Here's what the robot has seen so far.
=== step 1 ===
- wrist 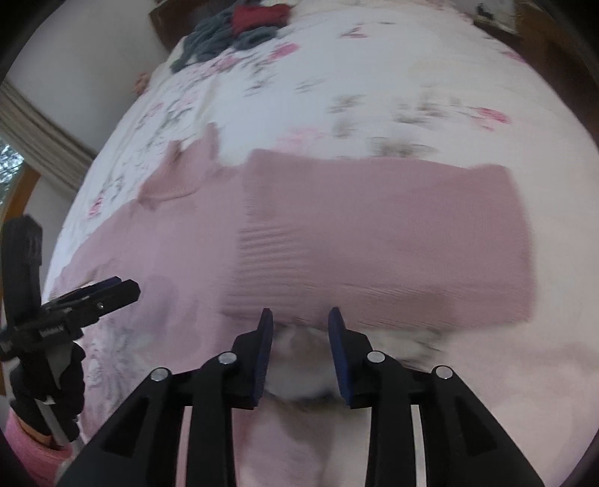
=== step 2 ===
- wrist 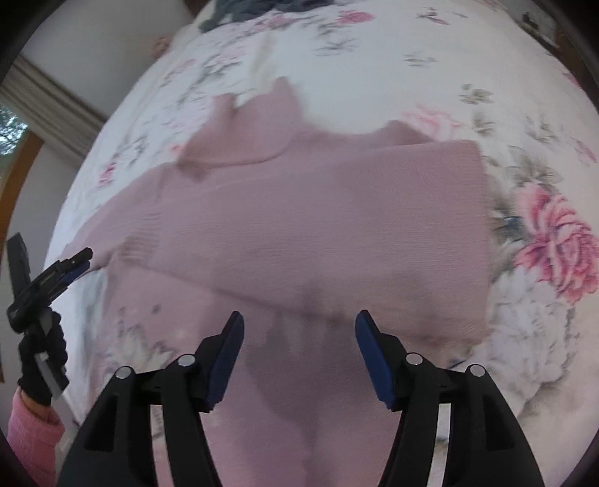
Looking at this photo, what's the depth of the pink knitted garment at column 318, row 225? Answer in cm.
It's roughly 19.0 cm from the lens.
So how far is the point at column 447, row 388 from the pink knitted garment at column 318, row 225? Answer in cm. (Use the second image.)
That's roughly 15.4 cm.
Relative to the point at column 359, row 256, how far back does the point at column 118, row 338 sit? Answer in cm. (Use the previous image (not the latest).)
Depth difference is 9.0 cm.
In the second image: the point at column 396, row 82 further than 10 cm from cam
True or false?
true
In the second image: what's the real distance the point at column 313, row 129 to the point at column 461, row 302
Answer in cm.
approx 21.8 cm
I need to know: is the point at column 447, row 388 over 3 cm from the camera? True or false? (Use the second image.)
true
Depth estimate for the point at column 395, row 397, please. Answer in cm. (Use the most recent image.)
Close to 6.1 cm.
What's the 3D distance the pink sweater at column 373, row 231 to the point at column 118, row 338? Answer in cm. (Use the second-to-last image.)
39.2 cm
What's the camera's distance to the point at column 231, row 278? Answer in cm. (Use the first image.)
Maybe 22.1 cm.
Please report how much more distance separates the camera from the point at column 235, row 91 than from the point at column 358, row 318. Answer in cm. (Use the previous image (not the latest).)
Just about 26.1 cm.
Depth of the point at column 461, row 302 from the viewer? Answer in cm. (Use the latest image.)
I'd say 12.5 cm.
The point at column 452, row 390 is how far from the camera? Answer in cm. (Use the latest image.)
5.9 cm, roughly.
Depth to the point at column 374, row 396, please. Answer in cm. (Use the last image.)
Somewhere near 12.8 cm.
